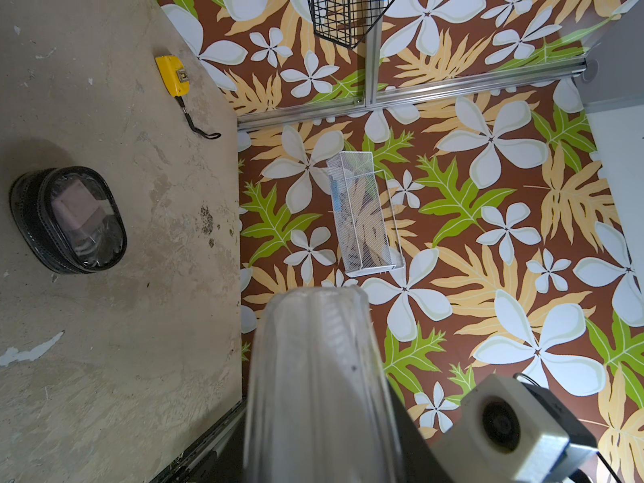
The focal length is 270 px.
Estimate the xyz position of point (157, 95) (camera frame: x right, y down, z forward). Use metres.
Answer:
(-0.273, -0.226, 0.447)

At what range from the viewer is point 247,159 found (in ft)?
2.72

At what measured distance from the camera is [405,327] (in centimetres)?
66.9

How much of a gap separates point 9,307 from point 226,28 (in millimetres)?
561

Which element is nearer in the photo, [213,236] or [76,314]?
[76,314]

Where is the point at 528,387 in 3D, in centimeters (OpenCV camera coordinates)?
(10.7, 7.1, 14.1)

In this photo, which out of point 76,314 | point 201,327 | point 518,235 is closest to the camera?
point 76,314

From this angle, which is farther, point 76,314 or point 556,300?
point 556,300

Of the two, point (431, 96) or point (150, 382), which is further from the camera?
point (431, 96)

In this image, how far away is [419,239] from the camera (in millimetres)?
701

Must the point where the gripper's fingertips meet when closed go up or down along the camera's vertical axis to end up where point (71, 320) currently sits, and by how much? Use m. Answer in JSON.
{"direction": "down", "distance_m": 0.028}

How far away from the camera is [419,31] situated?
58.6 centimetres

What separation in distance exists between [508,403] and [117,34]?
22.34 inches

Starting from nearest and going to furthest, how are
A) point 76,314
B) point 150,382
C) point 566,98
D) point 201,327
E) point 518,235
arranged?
point 76,314 < point 150,382 < point 201,327 < point 518,235 < point 566,98

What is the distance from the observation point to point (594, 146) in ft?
2.24

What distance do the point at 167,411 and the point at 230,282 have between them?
0.27m

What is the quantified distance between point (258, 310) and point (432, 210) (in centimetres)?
53.2

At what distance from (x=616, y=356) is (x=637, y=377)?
0.05 meters

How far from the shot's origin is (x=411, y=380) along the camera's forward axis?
25.54 inches

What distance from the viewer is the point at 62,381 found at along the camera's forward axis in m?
0.27

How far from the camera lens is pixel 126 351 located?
34.7 centimetres

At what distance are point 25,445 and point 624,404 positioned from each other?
3.227 feet

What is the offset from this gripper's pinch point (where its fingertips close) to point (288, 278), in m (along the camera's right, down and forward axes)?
(-0.092, 0.045, 0.650)

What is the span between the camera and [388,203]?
73.0 cm

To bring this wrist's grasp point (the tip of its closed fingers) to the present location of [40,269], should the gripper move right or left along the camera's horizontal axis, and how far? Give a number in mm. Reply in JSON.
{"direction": "left", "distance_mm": 272}

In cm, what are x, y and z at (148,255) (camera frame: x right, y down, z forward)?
(-25.4, 2.0, 39.9)

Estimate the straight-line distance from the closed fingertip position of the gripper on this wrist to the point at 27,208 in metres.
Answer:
0.31
